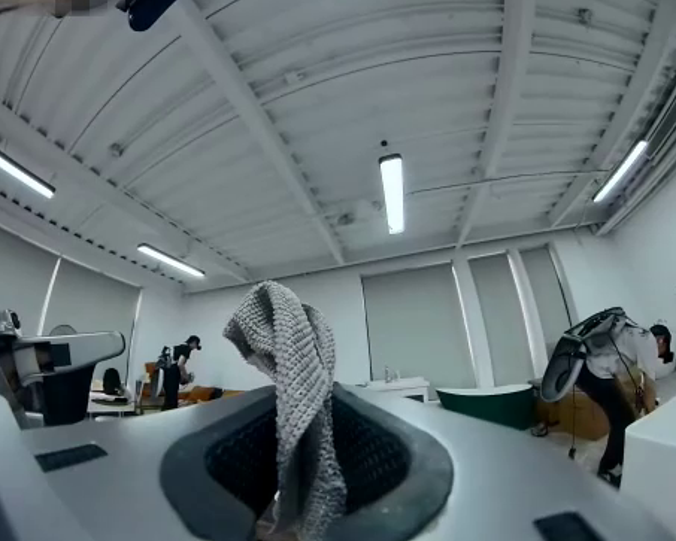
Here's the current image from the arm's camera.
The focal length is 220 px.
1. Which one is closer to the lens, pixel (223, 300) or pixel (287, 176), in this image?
pixel (287, 176)
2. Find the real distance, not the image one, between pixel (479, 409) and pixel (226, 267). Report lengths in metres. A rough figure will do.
4.1
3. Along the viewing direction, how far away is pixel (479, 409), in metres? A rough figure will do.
2.2
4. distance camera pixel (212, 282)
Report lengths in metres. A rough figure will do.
4.3
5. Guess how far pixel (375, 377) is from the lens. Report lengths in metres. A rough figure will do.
3.2
